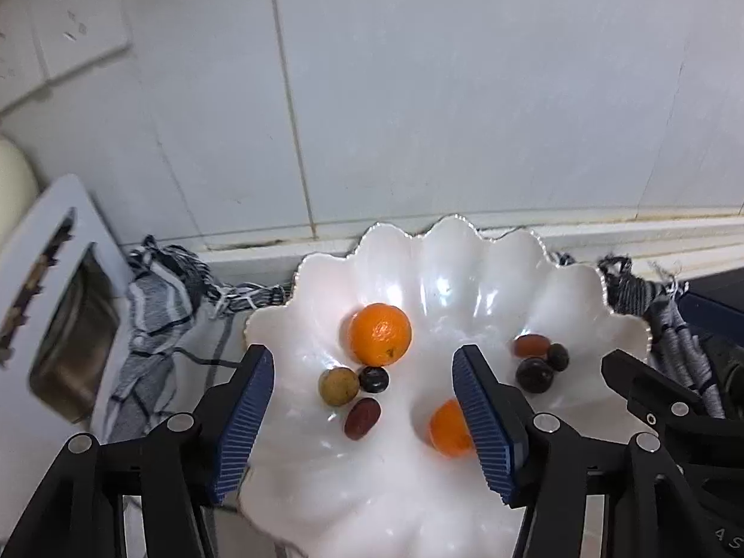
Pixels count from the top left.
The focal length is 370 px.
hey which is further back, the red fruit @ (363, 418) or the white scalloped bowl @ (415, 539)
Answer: Farther: the red fruit
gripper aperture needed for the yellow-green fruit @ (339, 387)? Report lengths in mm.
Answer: Maybe 28mm.
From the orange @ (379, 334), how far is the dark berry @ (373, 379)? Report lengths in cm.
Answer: ~3.3cm
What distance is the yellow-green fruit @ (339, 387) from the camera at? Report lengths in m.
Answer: Maybe 0.240m.
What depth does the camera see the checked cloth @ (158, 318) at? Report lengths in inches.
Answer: Approximately 10.8in.
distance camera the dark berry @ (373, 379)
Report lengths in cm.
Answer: Around 25.0cm.
